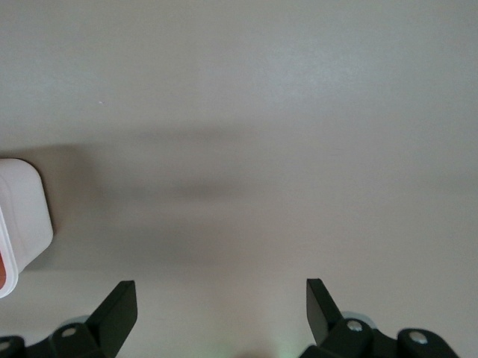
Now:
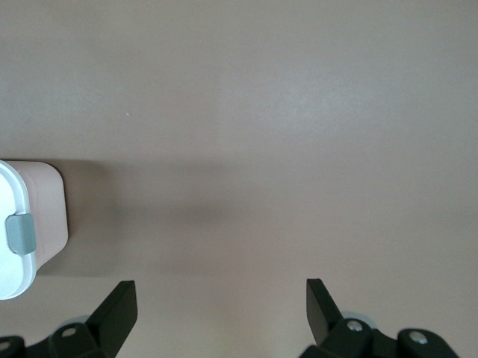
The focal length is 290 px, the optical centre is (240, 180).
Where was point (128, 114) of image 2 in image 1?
[101, 102]
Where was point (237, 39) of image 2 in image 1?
[213, 11]
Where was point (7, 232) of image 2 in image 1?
out of view
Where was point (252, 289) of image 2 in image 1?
[245, 276]
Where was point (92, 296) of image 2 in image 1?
[85, 289]
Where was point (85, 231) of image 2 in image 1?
[70, 226]
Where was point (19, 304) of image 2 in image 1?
[14, 300]
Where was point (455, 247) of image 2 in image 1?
[452, 226]
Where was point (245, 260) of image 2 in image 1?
[236, 248]
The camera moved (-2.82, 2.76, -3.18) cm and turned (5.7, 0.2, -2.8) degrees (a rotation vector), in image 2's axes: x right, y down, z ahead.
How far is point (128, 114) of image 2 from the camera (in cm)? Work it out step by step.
In image 1: (101, 102)
Lens distortion: small
With the camera's turn undone = (101, 102) rotated by (-5.7, -0.2, 2.8) degrees = (106, 126)
Disparity in x = 106 - 128 = -22 px
Pixels from centre = 106 - 240 = -134 px
Depth = (focal length * move right - pixels from centre * move ahead) / disparity = (290 * (-2.82) - (-134) * (-3.18)) / (-22) = (-817.8 - 426.12) / (-22) = -1243.92 / (-22) = 56.5 cm
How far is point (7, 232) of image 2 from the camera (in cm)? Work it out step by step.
In image 1: out of view, so can't triangulate
Depth: about 44.5 cm
